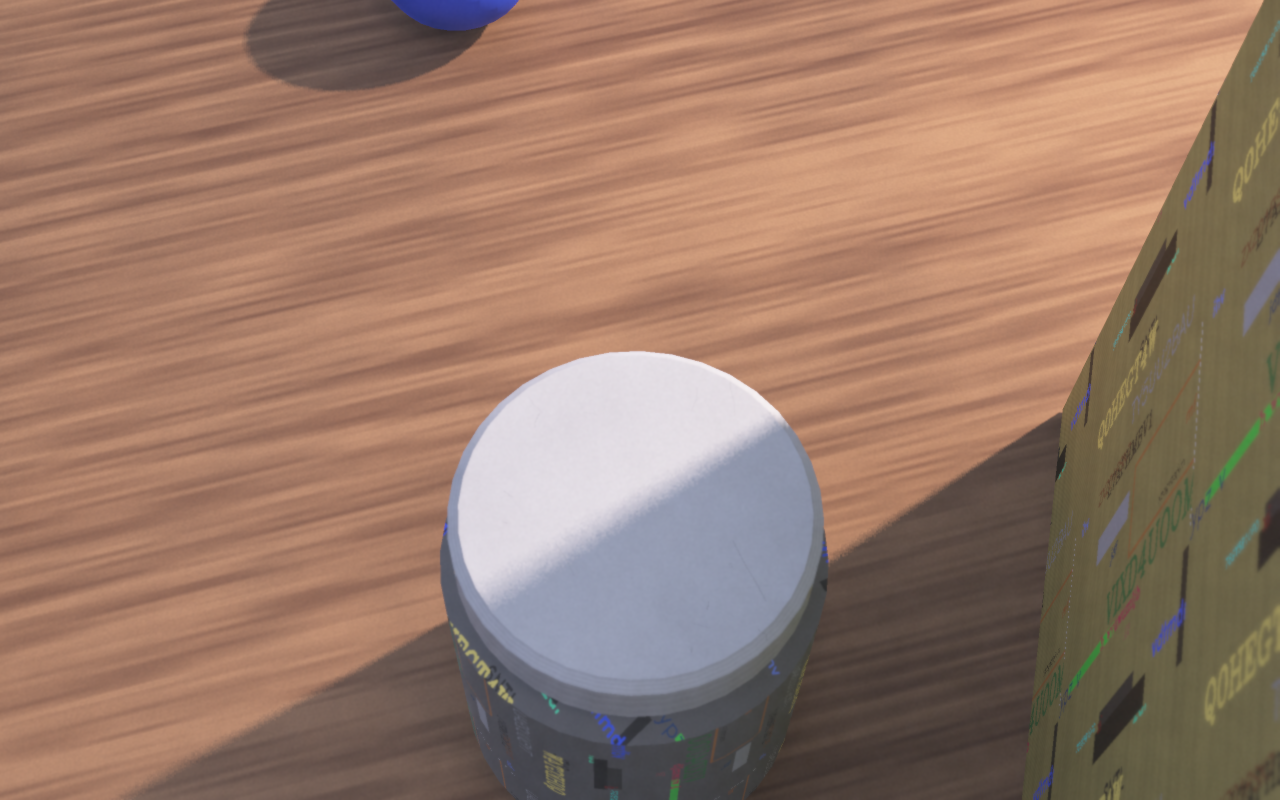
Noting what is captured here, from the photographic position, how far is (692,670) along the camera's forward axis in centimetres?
27.8

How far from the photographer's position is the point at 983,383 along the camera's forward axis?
41.2cm

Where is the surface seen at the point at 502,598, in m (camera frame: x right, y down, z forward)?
(-0.023, 0.033, 0.283)

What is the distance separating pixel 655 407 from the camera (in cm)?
30.0

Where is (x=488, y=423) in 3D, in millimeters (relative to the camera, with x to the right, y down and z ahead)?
(-26, 4, 299)

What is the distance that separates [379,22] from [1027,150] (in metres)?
0.175

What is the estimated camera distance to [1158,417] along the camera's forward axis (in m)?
0.302

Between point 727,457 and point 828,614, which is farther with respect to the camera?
point 828,614

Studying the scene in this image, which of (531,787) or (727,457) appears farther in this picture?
(531,787)

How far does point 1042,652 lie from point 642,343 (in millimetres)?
118

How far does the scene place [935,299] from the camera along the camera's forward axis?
423 millimetres

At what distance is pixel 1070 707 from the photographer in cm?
33.0

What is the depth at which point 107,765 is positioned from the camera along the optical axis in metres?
0.365

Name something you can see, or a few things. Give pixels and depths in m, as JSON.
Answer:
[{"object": "jar", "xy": [633, 581], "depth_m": 0.285}]

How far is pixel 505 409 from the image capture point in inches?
11.80

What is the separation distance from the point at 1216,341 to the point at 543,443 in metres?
0.112

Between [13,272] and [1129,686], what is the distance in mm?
283

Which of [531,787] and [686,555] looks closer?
[686,555]
